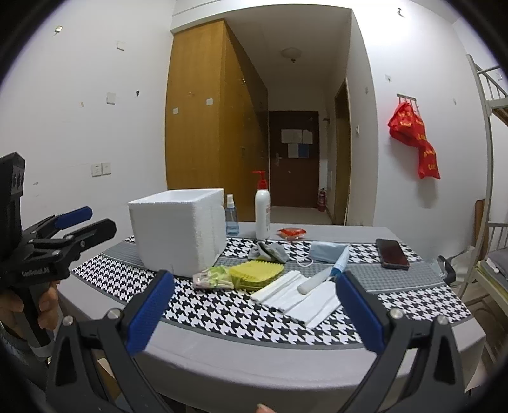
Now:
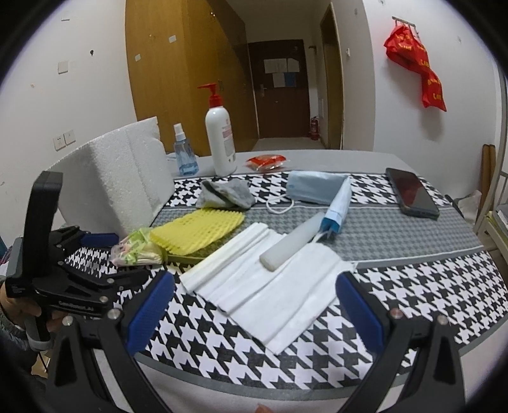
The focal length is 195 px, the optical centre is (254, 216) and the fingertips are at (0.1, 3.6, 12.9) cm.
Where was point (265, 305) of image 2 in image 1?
[302, 308]
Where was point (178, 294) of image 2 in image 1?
[249, 305]
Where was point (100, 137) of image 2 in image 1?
[196, 199]
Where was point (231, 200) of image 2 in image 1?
[275, 256]
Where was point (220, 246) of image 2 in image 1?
[271, 282]
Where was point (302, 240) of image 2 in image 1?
[320, 280]
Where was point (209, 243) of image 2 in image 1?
[266, 279]
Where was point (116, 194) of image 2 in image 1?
[200, 240]
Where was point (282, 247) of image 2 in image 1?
[309, 283]
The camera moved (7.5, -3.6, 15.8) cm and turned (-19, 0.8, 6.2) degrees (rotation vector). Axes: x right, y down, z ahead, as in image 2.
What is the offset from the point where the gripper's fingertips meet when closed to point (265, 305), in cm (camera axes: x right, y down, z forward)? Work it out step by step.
Match in image 1: (302, 308)
Lens distortion: too large to triangulate
Estimated depth ≈ 15.4 cm
Right of the camera ≈ 0.9 cm
Down from the camera ≈ 7.6 cm
From the fingertips = (right, down, depth) - fingertips = (0.9, 7.6, 15.4) - (0.1, 3.6, 12.9) = (0.8, 4.0, 2.5) cm
Between the fingers? no
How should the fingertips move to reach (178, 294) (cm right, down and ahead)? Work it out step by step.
Match in image 1: (249, 305)
Lens distortion: too large to triangulate
Estimated depth ≈ 17.4 cm
Right of the camera ≈ -7.7 cm
Down from the camera ≈ 7.9 cm
From the fingertips = (right, down, depth) - fingertips = (-7.7, 7.9, 17.4) - (0.1, 3.6, 12.9) = (-7.8, 4.3, 4.5) cm
Between the fingers? no
